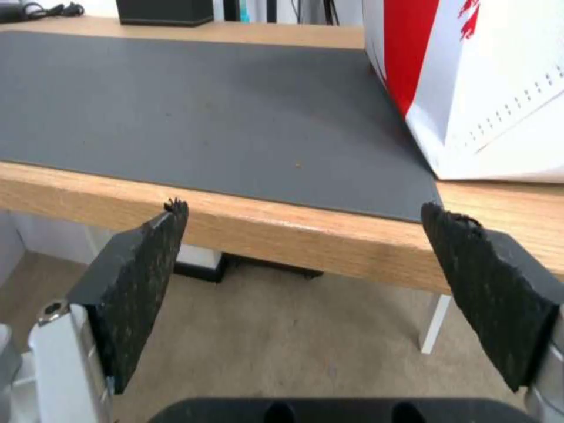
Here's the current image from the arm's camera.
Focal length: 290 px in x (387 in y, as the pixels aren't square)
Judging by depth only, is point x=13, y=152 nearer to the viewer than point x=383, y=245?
No.

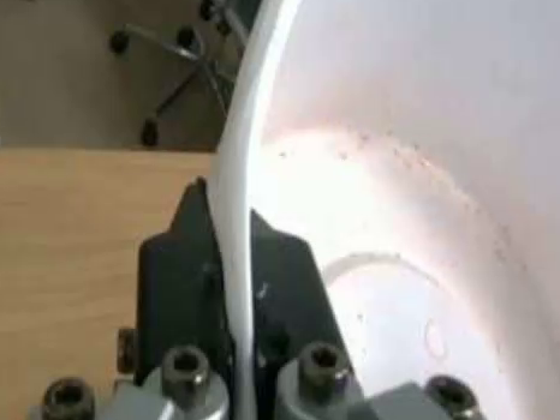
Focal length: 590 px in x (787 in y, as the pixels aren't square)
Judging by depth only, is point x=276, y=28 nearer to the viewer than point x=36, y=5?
Yes.

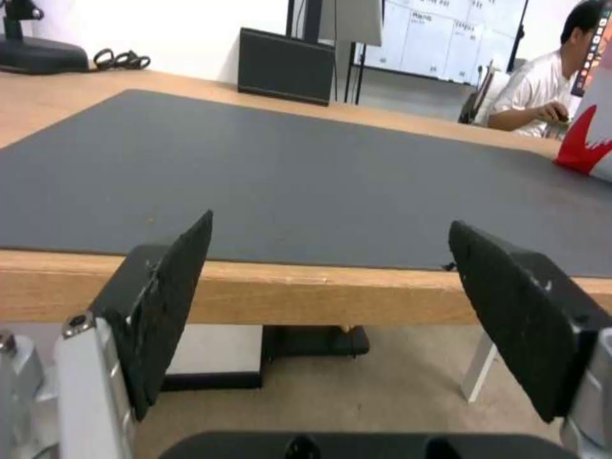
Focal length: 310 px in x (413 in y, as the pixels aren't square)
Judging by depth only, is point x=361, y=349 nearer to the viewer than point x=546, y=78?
Yes.

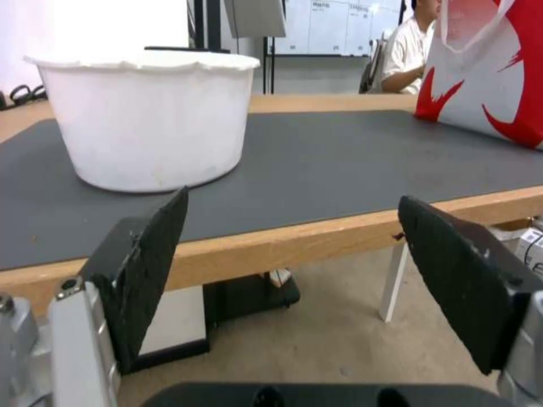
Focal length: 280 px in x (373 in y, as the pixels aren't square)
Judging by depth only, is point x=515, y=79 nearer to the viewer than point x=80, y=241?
No.

